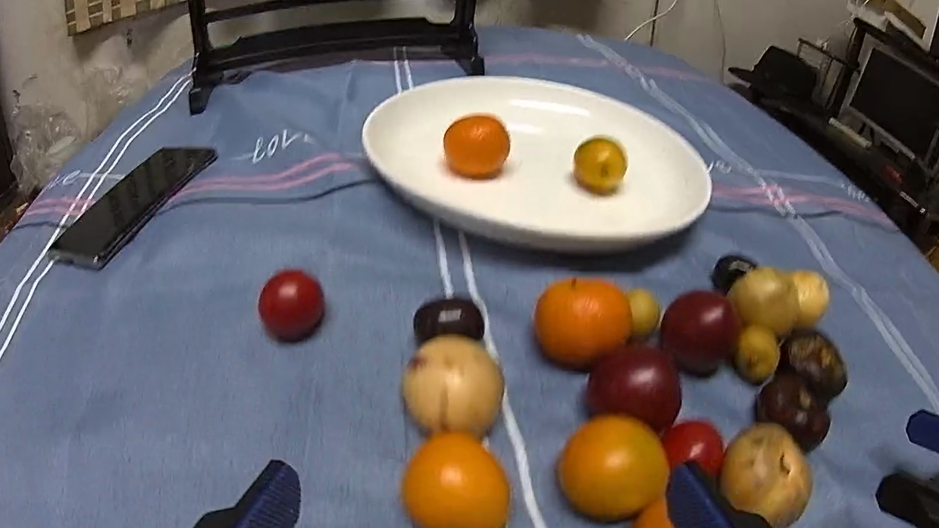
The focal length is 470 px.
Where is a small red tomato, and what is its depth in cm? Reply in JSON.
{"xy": [289, 301], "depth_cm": 19.9}
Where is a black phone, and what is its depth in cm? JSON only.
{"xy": [121, 212], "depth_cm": 26.2}
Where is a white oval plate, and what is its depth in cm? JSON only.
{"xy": [533, 205], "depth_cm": 29.8}
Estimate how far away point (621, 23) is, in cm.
107.5
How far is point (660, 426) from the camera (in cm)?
17.2
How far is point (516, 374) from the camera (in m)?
0.209
